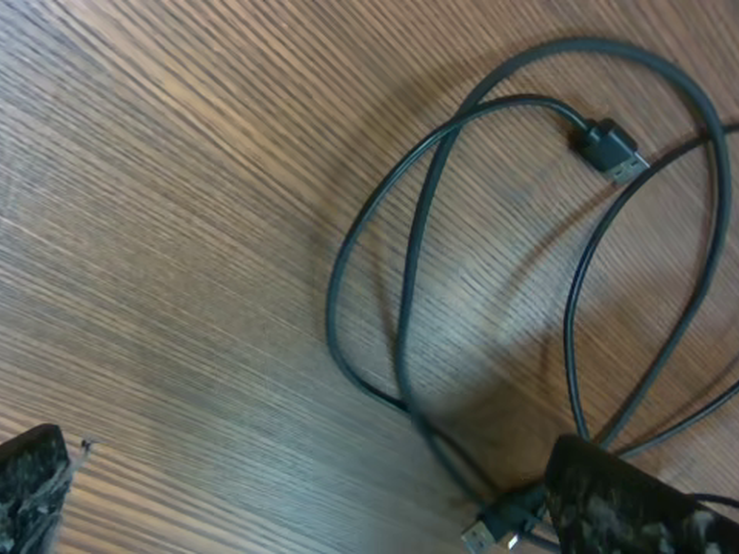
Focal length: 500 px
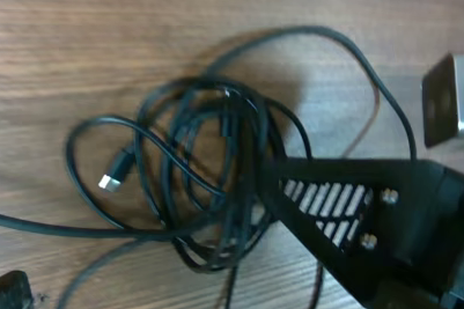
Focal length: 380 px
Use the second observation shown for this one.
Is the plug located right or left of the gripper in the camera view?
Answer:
left
